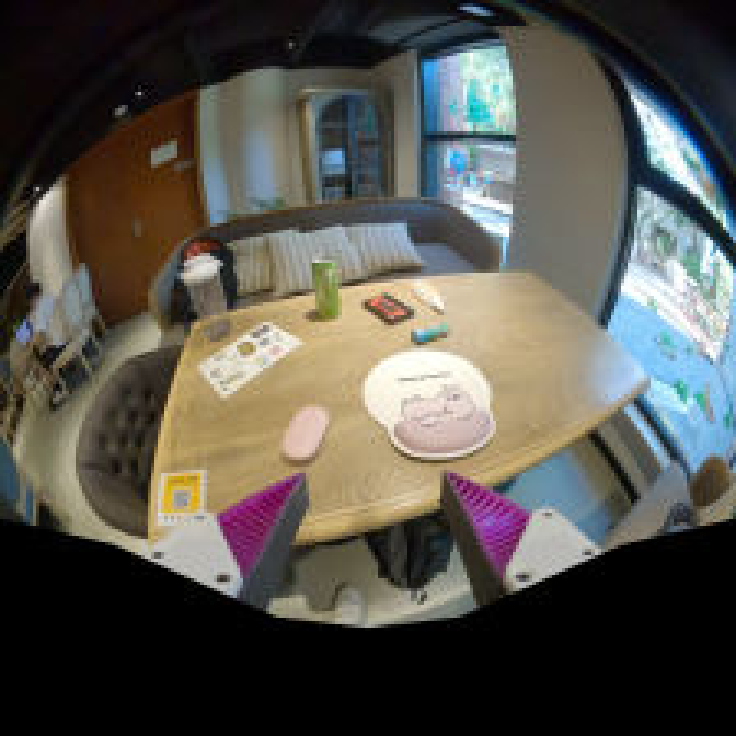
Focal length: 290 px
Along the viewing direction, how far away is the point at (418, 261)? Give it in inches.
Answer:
Roughly 54.2 inches.
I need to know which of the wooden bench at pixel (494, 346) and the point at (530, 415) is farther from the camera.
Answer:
The wooden bench at pixel (494, 346), by depth.
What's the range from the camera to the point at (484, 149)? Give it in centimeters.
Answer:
150.7 centimeters or so.
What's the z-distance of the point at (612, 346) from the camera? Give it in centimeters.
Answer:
It's 57.7 centimeters away.
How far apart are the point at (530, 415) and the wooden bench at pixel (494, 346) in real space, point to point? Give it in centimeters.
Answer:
19.8 centimeters or so.
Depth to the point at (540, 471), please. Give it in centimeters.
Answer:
I'd say 102.8 centimeters.
